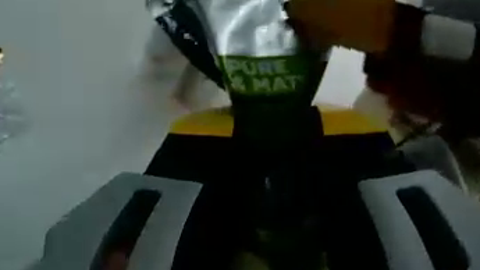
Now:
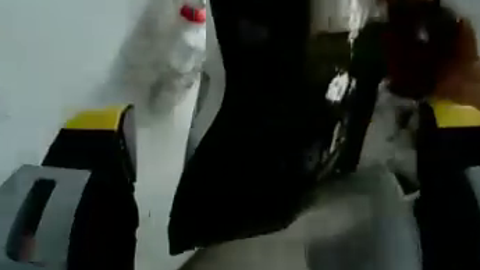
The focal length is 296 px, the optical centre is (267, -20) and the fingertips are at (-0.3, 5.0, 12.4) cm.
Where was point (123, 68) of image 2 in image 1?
[149, 62]
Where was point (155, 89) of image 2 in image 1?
[186, 80]
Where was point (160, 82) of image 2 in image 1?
[191, 71]
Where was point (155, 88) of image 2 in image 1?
[186, 78]
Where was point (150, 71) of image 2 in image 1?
[180, 61]
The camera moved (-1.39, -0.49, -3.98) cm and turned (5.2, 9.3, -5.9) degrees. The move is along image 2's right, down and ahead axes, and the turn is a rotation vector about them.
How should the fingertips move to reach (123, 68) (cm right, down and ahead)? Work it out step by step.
Same point in image 1: (149, 62)
Lens distortion: too large to triangulate
Depth by eye: about 30.9 cm
Right of the camera: about -17.1 cm
Down from the camera: about 10.4 cm
From the fingertips = (right, down, depth) - fingertips = (-17.1, 10.4, 30.9) - (-0.3, 5.0, 12.4) = (-16.8, 5.4, 18.5) cm
If I closed now, would that point be between the fingertips? no
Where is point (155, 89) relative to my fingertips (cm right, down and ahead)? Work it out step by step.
Same point in image 1: (186, 80)
Lens distortion: too large to triangulate
Depth by eye: about 30.7 cm
Right of the camera: about -13.0 cm
Down from the camera: about 12.6 cm
From the fingertips = (right, down, depth) - fingertips = (-13.0, 12.6, 30.7) - (-0.3, 5.0, 12.4) = (-12.7, 7.6, 18.3) cm
If I closed now, would that point be between the fingertips? no
